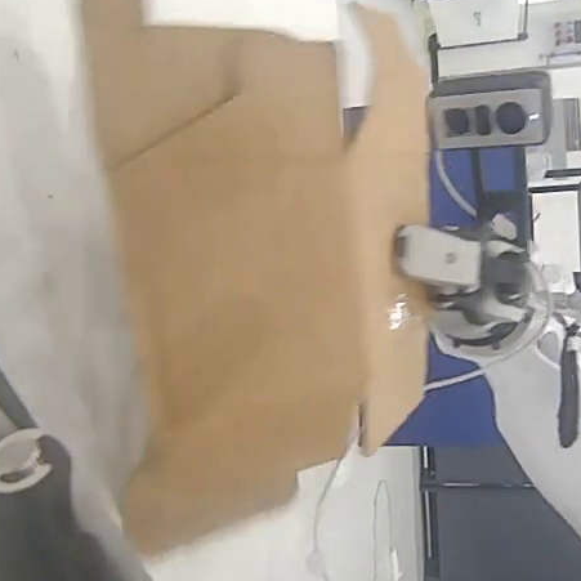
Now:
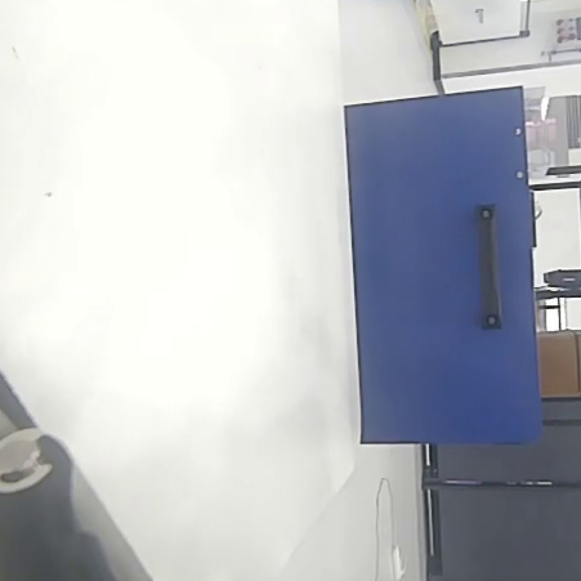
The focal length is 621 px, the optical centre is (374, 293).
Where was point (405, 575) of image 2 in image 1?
[403, 577]
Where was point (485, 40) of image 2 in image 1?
[483, 43]
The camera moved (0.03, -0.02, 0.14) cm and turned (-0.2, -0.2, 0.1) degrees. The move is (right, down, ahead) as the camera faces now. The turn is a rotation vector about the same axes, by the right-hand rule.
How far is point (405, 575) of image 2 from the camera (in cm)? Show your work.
In image 1: (403, 577)
Lens distortion: small
Corrected for the turn = (403, 577) rotated by (0.2, 0.2, -0.1) degrees = (406, 574)
Parallax in x = 406 - 405 = 1 px, too small to triangulate
Depth by eye ≈ 392.7 cm
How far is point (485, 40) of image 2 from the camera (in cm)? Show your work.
In image 1: (483, 43)
Lens distortion: small
Corrected for the turn = (483, 43) rotated by (0.2, 0.2, -0.1) degrees = (485, 40)
Parallax in x = 485 - 485 = 0 px, too small to triangulate
Depth by eye ≈ 607.5 cm
